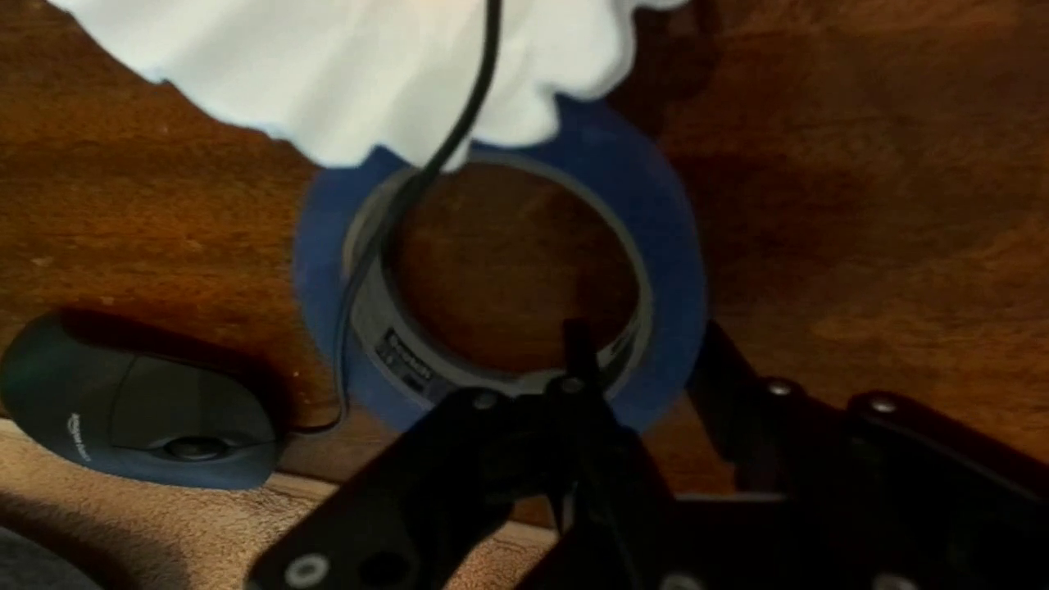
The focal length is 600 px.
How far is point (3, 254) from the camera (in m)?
0.21
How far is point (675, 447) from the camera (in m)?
0.20
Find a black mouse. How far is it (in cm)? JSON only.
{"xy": [151, 404], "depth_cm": 19.7}
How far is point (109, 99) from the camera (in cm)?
17.7
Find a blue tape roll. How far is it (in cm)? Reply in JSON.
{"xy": [599, 152], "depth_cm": 12.4}
